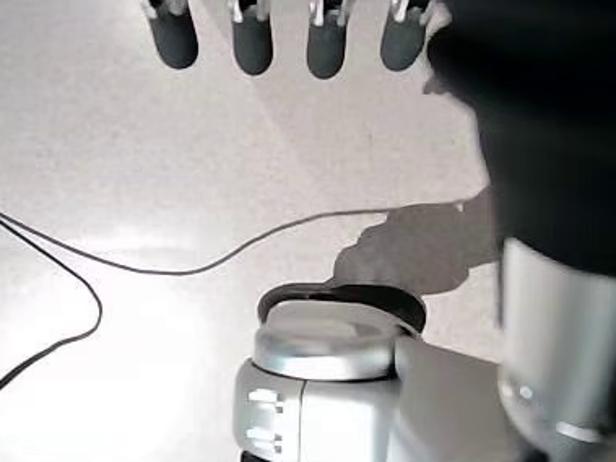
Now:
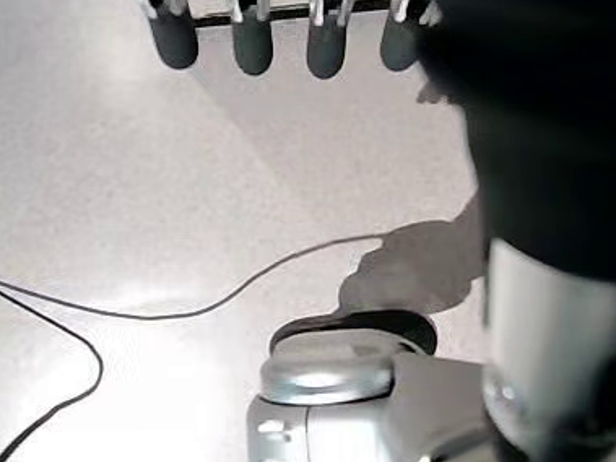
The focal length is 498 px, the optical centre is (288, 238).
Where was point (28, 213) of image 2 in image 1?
[30, 143]
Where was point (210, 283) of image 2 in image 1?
[207, 238]
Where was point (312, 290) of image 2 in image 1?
[308, 257]
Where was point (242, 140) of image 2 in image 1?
[256, 96]
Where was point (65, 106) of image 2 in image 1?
[79, 37]
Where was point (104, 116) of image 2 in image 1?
[118, 52]
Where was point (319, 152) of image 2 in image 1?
[332, 118]
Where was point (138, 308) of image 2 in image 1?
[133, 252]
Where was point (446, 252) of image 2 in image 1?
[447, 237]
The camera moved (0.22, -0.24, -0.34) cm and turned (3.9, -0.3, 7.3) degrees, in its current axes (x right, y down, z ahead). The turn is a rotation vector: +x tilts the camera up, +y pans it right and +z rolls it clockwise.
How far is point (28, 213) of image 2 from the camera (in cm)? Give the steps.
In image 1: (30, 143)
Lens distortion: small
Without the rotation = (30, 143) rotated by (-3.9, 0.3, -7.3) degrees = (28, 211)
Parallax in y = 211 - 213 = -2 px, too small to triangulate
Depth by eye ≈ 66.2 cm
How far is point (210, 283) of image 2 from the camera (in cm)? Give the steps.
In image 1: (207, 238)
Lens distortion: small
Without the rotation = (207, 238) rotated by (-3.9, 0.3, -7.3) degrees = (212, 282)
Parallax in x = 212 - 210 = 2 px, too small to triangulate
Depth by eye ≈ 62.9 cm
